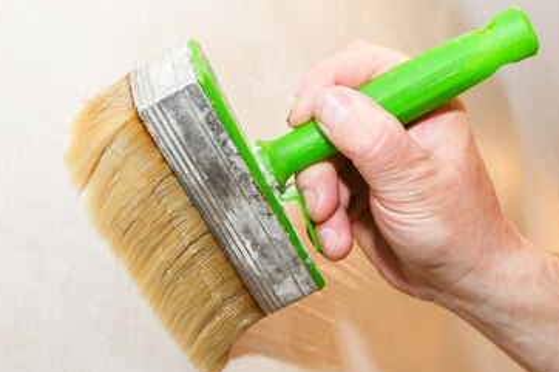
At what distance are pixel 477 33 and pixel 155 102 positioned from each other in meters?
0.21

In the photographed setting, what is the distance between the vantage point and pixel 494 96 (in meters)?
1.55

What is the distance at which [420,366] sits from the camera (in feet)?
3.30

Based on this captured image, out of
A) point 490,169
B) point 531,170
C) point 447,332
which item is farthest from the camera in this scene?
point 531,170

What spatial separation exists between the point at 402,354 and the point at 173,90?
0.55 m

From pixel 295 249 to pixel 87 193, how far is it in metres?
0.13

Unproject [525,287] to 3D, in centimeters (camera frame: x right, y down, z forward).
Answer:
(19, 8, 66)

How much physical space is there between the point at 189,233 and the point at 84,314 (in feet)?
0.30

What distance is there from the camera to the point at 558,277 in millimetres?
686

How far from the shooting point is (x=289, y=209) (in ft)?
2.46

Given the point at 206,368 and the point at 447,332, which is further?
the point at 447,332

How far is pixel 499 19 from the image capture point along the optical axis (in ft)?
1.81

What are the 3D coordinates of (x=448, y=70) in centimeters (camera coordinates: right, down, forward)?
(11, -7, 55)

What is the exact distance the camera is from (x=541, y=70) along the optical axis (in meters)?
1.69

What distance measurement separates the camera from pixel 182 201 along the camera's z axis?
55cm

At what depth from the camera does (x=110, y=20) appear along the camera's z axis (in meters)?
0.57

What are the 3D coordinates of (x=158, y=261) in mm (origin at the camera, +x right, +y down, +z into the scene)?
(-77, 48, 556)

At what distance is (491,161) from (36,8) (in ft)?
3.43

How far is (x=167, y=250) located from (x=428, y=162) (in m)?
0.18

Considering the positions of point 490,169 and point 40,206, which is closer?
point 40,206

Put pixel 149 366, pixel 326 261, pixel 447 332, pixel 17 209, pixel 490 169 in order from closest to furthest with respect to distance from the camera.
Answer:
pixel 17 209 < pixel 149 366 < pixel 326 261 < pixel 447 332 < pixel 490 169

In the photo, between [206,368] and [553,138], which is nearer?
[206,368]

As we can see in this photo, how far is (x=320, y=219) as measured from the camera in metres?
0.60
